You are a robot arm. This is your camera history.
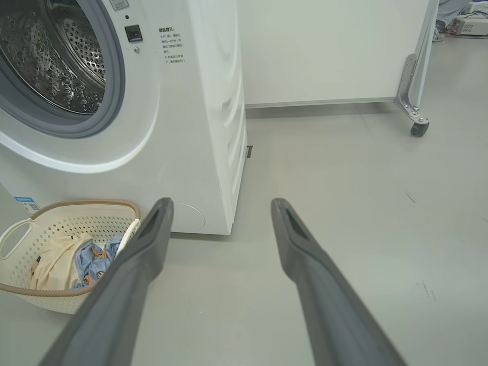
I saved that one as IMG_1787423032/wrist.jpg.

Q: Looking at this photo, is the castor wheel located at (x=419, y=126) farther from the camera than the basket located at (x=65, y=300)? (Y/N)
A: Y
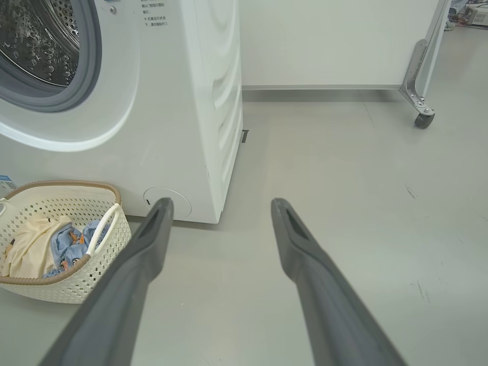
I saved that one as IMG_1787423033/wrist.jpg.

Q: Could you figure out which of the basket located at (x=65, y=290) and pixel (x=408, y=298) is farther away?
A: pixel (x=408, y=298)
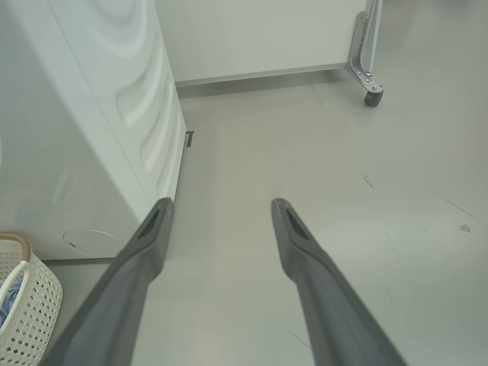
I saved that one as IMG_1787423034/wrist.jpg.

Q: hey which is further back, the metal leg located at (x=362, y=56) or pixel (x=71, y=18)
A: the metal leg located at (x=362, y=56)
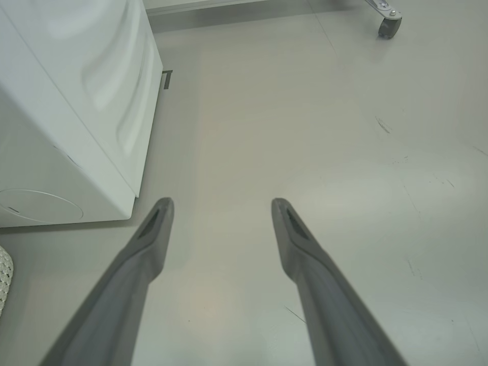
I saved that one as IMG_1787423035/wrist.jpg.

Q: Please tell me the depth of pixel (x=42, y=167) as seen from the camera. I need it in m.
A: 0.237 meters
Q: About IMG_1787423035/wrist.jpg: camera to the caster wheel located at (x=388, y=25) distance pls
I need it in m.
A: 0.662 meters
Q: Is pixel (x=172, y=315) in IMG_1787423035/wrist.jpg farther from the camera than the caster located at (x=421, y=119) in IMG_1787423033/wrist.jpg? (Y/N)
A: N
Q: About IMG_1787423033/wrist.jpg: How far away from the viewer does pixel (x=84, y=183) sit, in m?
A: 0.492 meters
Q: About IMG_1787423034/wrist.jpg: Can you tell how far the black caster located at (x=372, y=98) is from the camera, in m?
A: 0.802 meters
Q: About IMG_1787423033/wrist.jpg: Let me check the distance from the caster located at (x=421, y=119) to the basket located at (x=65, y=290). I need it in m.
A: 1.065 meters
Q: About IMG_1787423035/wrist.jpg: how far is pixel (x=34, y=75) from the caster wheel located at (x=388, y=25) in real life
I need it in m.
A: 0.764 meters
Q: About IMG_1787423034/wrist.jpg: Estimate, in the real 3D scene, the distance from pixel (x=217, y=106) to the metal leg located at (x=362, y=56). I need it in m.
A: 0.499 meters
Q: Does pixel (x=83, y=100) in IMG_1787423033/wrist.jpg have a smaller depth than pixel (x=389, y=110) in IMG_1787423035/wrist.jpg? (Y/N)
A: Y
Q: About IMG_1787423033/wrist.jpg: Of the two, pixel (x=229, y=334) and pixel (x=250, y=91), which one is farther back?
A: pixel (x=250, y=91)
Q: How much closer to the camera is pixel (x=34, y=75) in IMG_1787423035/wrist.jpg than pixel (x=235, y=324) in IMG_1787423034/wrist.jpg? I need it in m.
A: 0.193 meters
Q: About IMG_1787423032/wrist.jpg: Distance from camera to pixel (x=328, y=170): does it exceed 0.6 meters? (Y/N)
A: Y
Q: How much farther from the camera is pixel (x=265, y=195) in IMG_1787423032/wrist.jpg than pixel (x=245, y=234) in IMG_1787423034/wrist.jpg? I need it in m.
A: 0.217 meters
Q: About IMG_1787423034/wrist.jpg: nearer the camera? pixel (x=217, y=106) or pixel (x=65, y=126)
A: pixel (x=65, y=126)
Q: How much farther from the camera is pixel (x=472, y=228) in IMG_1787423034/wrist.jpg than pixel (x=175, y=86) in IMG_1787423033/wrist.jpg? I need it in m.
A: 0.154 meters
